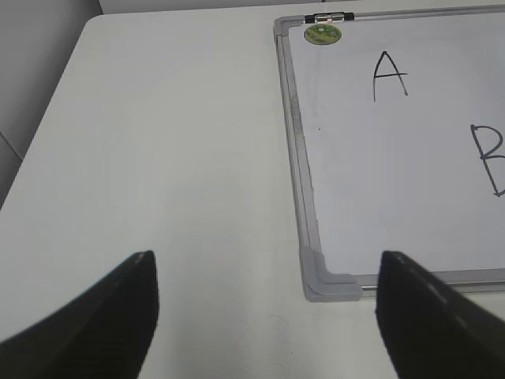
The Euclidean distance from the gripper fingertips to the board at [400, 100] is 44.1 cm.
With the gripper as reference, the grey frame strip at [323, 286] sits to the right.
The grey frame strip at [323, 286] lies at roughly 35.0 cm from the camera.
